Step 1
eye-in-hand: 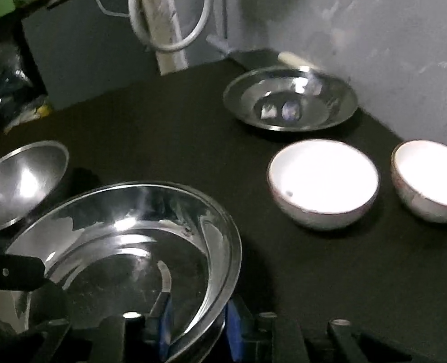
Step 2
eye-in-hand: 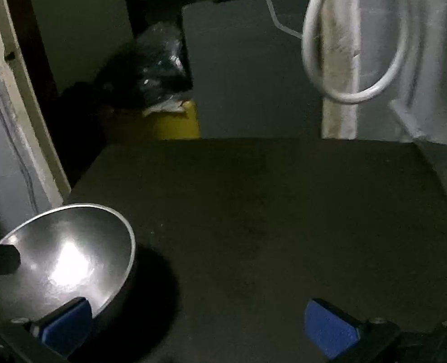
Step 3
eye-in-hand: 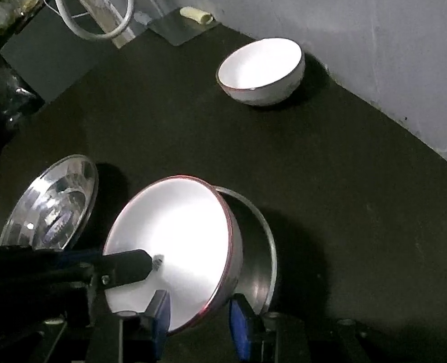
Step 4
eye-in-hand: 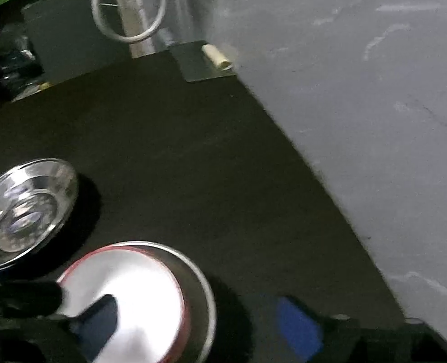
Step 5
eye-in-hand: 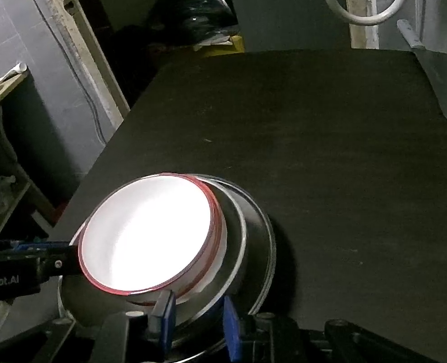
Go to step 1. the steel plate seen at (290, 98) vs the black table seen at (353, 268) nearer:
The black table
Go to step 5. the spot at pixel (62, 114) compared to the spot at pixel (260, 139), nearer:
The spot at pixel (260, 139)
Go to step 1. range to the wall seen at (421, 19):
263 millimetres
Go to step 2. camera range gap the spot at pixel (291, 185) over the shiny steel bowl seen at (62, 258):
90 millimetres
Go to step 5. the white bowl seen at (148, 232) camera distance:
177 millimetres
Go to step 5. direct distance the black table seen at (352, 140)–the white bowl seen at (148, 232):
233 millimetres
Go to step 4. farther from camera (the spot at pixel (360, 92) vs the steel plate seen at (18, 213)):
The steel plate seen at (18, 213)
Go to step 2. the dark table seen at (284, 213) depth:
298 millimetres
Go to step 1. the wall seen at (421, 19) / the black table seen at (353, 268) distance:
251 millimetres
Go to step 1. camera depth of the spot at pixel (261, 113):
407 millimetres
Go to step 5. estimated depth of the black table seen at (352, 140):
319 millimetres
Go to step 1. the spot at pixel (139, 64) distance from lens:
1129 millimetres
